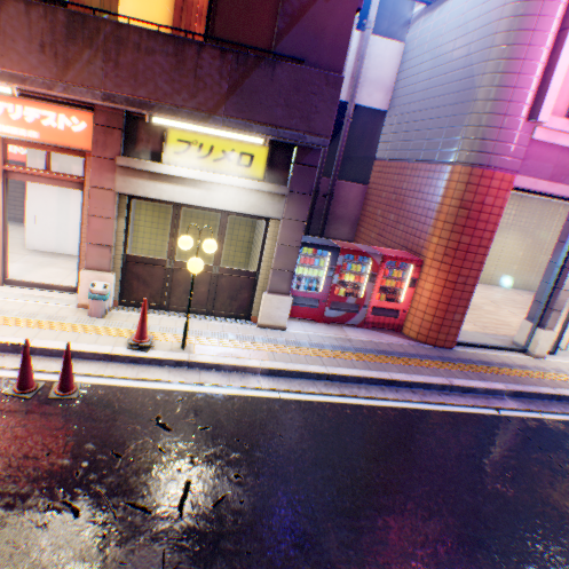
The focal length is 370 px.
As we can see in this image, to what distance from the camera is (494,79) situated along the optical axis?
26.8ft

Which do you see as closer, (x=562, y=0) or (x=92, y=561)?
(x=92, y=561)

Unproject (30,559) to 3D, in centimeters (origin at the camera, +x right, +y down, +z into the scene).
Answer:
(-240, 257, 343)

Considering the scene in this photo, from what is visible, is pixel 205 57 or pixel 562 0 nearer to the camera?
pixel 205 57

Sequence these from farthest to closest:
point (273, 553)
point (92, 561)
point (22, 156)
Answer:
point (22, 156), point (273, 553), point (92, 561)

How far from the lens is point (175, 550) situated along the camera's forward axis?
385 cm

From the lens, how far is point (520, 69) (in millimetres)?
7937

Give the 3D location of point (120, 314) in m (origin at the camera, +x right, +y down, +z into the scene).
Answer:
(-3.61, 0.63, 7.81)

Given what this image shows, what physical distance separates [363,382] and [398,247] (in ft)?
15.3

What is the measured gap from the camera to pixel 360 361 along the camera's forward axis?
824 cm

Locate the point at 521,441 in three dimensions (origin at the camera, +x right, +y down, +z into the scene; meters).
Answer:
(4.23, 2.79, 7.17)

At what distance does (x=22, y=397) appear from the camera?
5213mm

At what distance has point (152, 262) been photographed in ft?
25.9

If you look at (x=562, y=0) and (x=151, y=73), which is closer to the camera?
(x=151, y=73)

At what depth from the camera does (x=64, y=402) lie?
533 cm

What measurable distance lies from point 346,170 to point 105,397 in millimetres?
12845

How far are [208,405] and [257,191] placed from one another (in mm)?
4292

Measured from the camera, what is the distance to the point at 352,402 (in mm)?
7078

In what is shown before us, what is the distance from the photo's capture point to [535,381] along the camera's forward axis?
30.3ft

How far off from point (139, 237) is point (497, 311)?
13119 millimetres

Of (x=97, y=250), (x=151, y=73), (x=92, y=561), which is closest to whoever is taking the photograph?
(x=92, y=561)

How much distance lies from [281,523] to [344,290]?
19.7 ft

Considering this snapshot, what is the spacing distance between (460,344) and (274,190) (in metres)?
6.66
